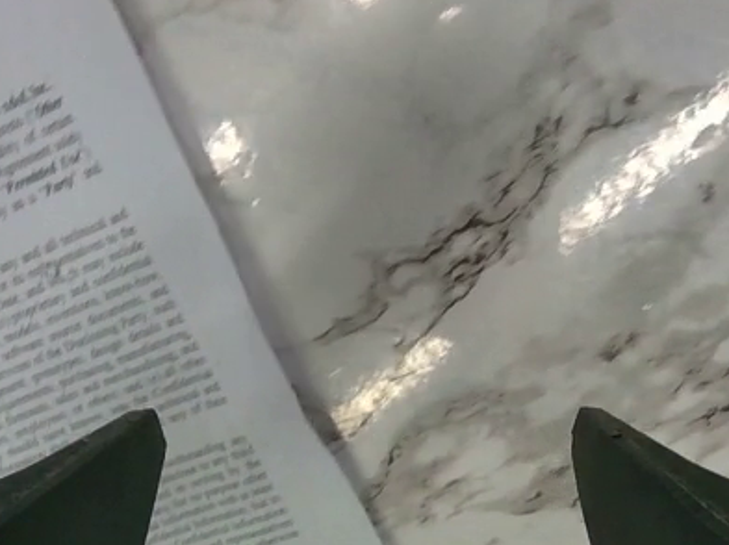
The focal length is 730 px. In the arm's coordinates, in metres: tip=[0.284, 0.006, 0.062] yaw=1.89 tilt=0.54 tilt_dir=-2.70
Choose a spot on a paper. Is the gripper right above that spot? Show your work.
Paper: pixel (13, 275)
Spot straight below the gripper: (383, 346)
Gap right in the picture ~ -0.099 m
Gap up in the picture ~ 0.020 m
Picture right, in the arm's axes = (cos(yaw), sin(yaw)) = (cos(1.89), sin(1.89)) = (-0.314, 0.949)
Picture up, in the arm's axes = (-sin(yaw), cos(yaw)) = (-0.949, -0.314)
Move = gap right * picture right + gap up * picture up = -0.099 * (-0.314, 0.949) + 0.020 * (-0.949, -0.314) = (0.012, -0.100) m
New position = tip + move = (0.284, 0.006) + (0.012, -0.100) = (0.296, -0.094) m
Distance to move = sqrt(0.012**2 + (-0.100)**2) = 0.101 m
Lined up (within 0.02 m)? 0.101 >= 0.02, so no
